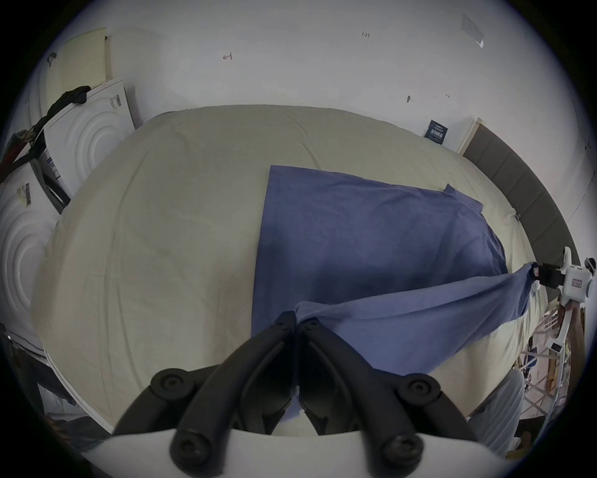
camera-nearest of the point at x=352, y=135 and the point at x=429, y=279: point at x=429, y=279
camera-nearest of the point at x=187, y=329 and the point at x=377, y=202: point at x=187, y=329
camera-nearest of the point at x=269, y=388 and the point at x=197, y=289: point at x=269, y=388
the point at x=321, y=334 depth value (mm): 81
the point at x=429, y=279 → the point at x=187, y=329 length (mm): 336
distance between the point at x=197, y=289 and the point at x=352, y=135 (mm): 583
